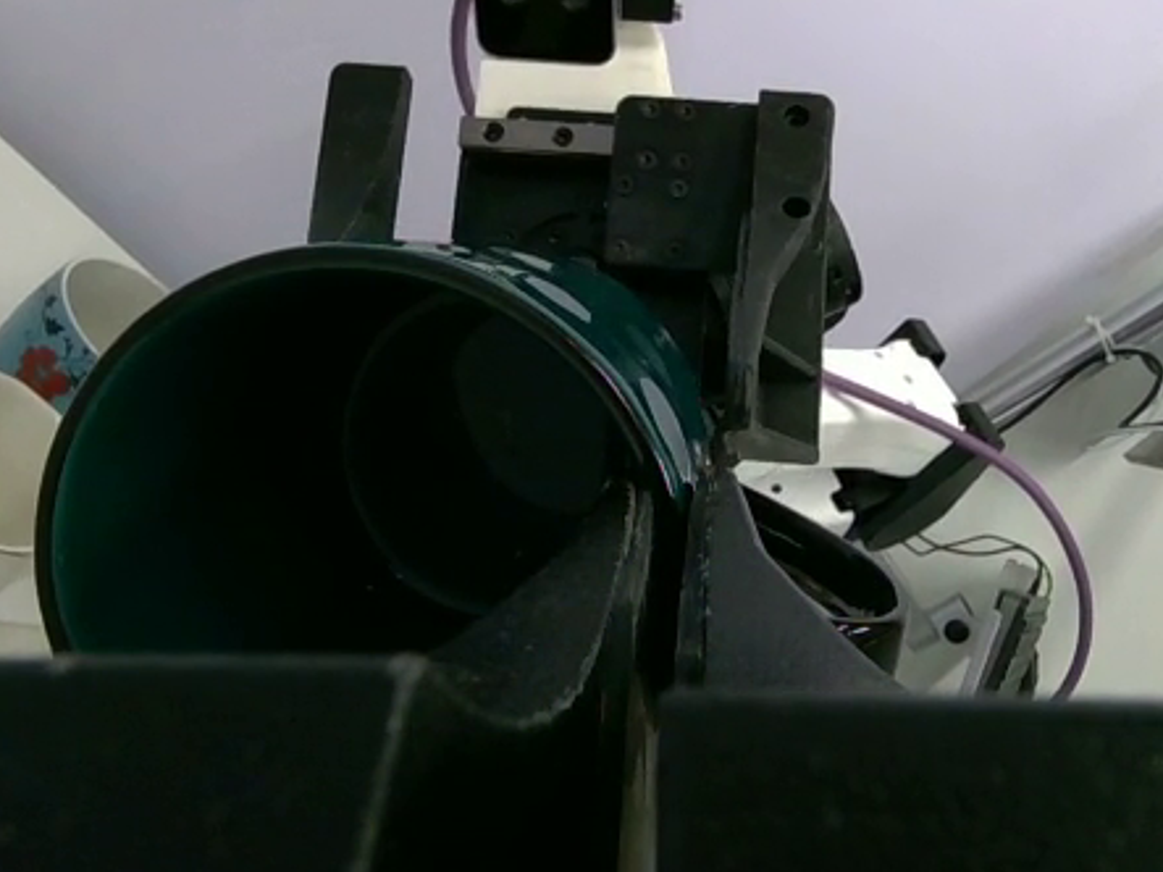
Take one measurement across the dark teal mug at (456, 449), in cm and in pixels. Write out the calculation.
Real span ≈ 8.5 cm
Edge pixels: (53, 449), (702, 449)
Apparent span = 702 - 53 = 649 px
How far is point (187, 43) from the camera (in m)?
0.70
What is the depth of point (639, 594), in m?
0.10
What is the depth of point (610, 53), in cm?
30.9
